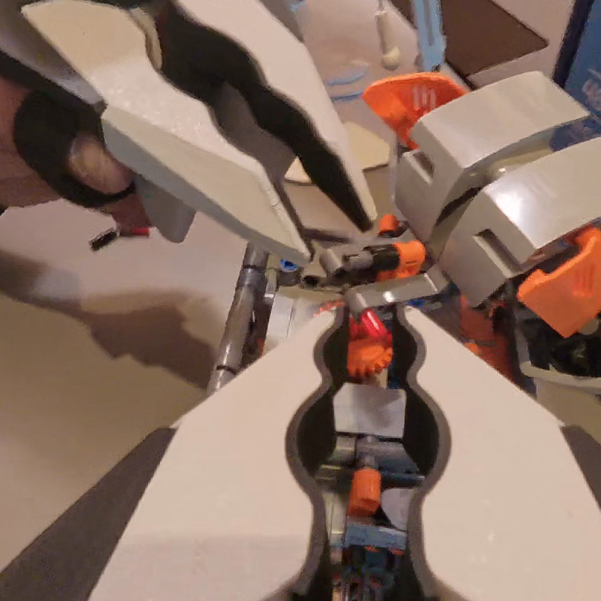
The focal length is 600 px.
Let me know the depth of pixel (494, 341). Use a full sentence. The distance between the lens and pixel (494, 341) is 17.6 centimeters.
Let me know the depth of pixel (283, 456). Use a full sentence. The distance between the lens and pixel (283, 456) is 8.7 centimeters.
Let me know the depth of pixel (390, 480). Use a full sentence. The distance between the lens and pixel (390, 480) is 16.6 centimeters.
Let me know the depth of pixel (376, 450). Use a full sentence. The distance between the lens and pixel (376, 450) is 16.1 centimeters.
Let me know the depth of pixel (187, 547). Use a full sentence. The distance between the lens and pixel (187, 547) is 7.3 centimeters.
Let me know the depth of pixel (463, 207). Use a full sentence. The distance between the lens and pixel (463, 207) is 16.8 centimeters.
What's the camera depth reading for pixel (245, 323)? Use a full sentence. Pixel (245, 323) sits 19.2 centimeters from the camera.
